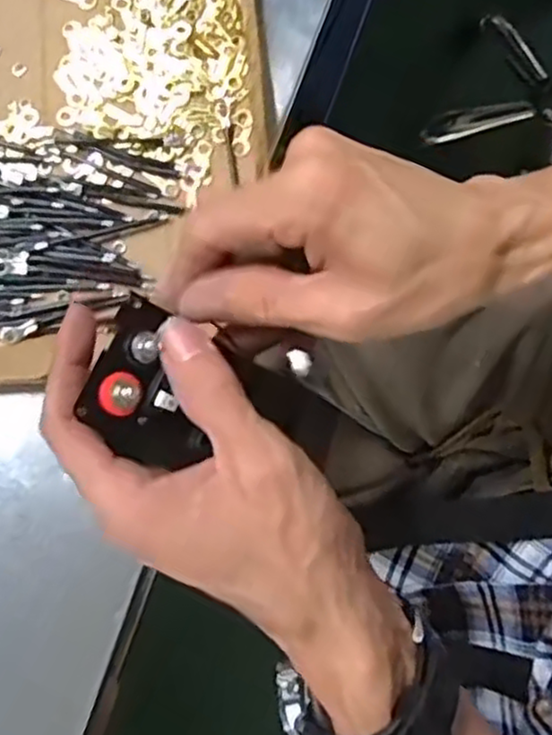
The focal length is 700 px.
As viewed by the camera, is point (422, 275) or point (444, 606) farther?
point (444, 606)

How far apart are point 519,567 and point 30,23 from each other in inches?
16.51

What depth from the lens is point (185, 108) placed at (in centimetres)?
36.4

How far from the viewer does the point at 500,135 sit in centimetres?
111.7

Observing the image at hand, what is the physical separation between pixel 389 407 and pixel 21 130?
28.8cm

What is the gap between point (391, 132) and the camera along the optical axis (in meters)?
1.136

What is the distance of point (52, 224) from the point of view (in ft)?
1.145

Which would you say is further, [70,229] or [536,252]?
[70,229]

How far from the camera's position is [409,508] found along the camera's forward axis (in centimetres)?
48.3

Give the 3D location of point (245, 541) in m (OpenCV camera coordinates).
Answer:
(-0.011, 0.059, 0.252)

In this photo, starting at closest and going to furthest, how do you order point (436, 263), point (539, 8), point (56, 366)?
point (436, 263) < point (56, 366) < point (539, 8)

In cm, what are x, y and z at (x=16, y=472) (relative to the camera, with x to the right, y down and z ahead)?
(-12.6, 5.0, 34.8)

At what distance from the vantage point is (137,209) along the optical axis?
1.170 ft

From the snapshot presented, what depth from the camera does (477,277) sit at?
25.8cm

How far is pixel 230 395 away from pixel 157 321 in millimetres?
47

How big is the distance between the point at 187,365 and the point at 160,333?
0.061 ft

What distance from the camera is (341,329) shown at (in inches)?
10.18

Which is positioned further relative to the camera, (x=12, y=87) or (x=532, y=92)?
(x=532, y=92)

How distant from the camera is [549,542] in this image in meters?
0.429

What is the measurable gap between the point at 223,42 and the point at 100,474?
9.64 inches

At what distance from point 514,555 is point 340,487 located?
122mm

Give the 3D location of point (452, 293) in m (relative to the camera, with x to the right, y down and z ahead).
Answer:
(0.064, -0.027, 0.255)

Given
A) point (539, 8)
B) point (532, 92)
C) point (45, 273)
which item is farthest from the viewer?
point (539, 8)
